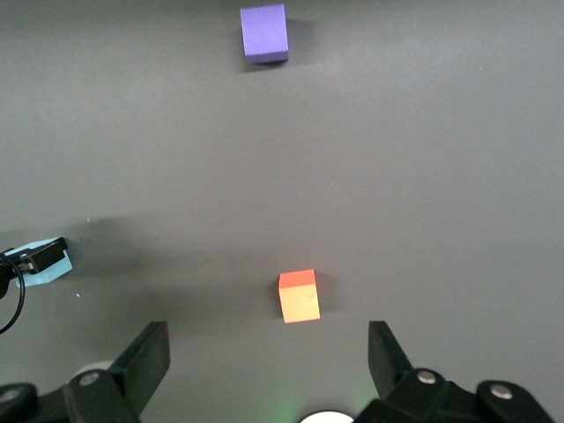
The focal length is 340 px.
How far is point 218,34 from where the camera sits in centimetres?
52.2

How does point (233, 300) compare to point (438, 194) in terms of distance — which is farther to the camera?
point (233, 300)

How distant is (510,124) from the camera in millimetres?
538

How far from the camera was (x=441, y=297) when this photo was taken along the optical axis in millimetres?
609

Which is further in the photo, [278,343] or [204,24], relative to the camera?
[278,343]

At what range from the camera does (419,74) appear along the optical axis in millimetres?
526

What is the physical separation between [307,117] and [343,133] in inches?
2.50

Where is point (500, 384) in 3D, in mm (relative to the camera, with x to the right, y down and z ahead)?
(64, 51, 100)

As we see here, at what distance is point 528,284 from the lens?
1.962 feet

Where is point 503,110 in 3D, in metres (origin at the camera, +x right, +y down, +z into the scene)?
(0.346, -0.162, 0.534)

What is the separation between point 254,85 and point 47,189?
402 mm

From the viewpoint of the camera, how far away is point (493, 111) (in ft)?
1.753

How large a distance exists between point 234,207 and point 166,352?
44.0 cm

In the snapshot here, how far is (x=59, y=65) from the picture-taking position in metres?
0.539

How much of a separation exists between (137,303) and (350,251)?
1.319 feet

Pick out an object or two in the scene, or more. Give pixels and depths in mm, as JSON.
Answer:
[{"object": "blue block", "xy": [50, 273], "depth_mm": 568}, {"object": "orange block", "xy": [299, 297], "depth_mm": 556}, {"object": "purple block", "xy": [264, 33], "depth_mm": 472}]

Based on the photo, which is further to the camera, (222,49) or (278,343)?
(278,343)

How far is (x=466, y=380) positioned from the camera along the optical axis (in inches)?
25.46
